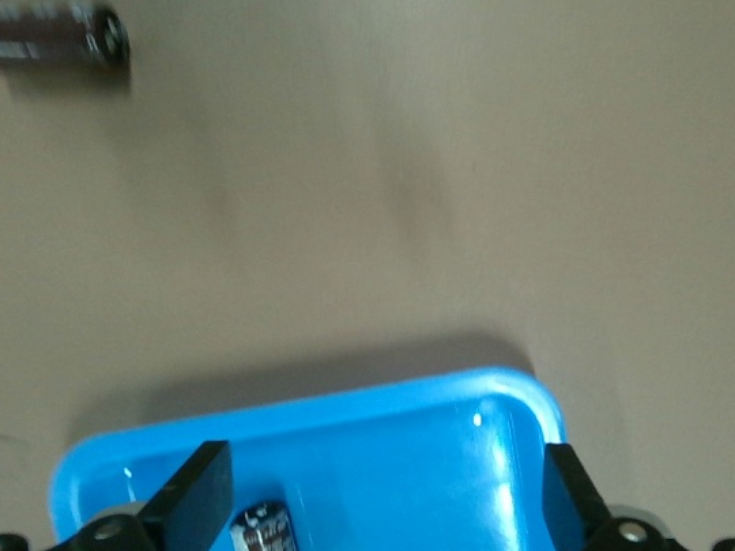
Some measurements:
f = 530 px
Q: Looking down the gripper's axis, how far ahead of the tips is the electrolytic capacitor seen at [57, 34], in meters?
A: 0.093m
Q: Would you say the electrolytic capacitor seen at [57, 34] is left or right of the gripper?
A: left
